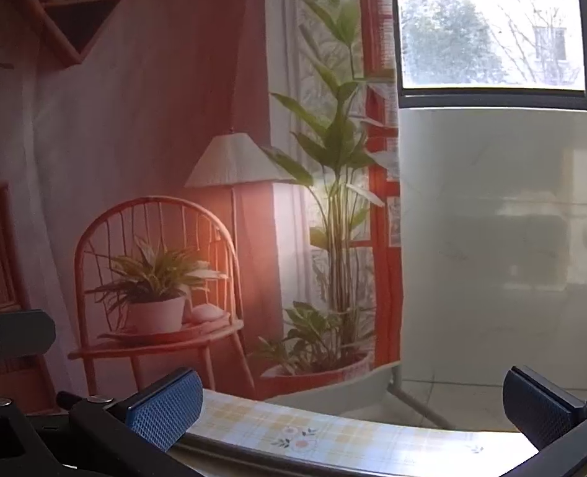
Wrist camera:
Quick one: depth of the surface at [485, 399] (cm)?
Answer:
roughly 144.4 cm
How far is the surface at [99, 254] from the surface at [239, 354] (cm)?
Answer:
roughly 44.8 cm
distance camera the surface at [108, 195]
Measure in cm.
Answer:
roughly 100.6 cm
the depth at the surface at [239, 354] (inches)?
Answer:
roughly 47.1 in
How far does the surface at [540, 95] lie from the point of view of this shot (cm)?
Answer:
roughly 133.3 cm
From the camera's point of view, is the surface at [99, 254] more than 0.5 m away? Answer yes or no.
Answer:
yes
